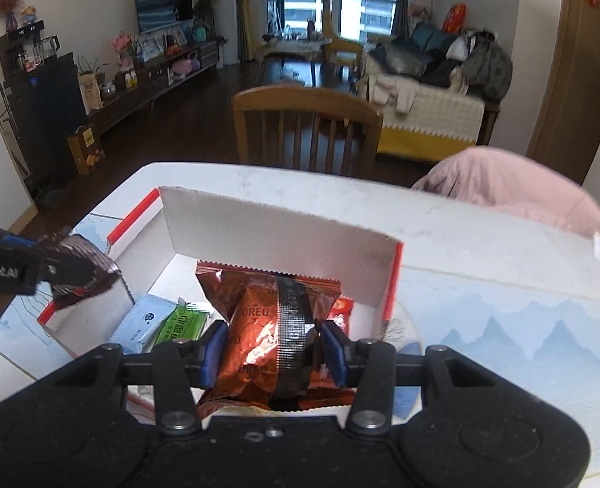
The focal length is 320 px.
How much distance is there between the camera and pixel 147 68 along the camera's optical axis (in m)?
2.606

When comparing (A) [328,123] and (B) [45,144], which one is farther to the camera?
(A) [328,123]

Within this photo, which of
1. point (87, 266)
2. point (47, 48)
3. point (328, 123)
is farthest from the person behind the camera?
point (328, 123)

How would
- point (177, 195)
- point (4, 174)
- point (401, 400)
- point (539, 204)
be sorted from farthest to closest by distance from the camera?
point (4, 174), point (539, 204), point (177, 195), point (401, 400)

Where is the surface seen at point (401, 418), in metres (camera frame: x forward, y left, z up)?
(0.276, -0.103, -0.170)

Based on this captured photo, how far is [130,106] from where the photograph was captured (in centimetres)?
243.0

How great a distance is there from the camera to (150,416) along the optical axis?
26.1cm

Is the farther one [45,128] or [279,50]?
[279,50]

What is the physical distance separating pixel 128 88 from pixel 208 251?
2883 mm

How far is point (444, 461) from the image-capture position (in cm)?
4.2

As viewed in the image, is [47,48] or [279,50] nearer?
[47,48]

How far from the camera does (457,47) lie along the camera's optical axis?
5.377 ft

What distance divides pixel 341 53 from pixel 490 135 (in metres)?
3.034

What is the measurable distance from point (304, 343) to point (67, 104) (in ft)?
8.168

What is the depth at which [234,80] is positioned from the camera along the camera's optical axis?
3565 mm

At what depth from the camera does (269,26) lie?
4038mm

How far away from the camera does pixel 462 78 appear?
1.584m

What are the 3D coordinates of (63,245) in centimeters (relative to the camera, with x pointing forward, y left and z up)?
(15.9, 14.3, 0.0)

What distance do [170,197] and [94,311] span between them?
6.26 inches

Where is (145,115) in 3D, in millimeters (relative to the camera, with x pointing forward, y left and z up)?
(2750, 1496, 1278)

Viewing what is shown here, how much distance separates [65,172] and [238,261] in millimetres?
2235

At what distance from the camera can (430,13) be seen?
10.831ft

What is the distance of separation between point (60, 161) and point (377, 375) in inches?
97.93
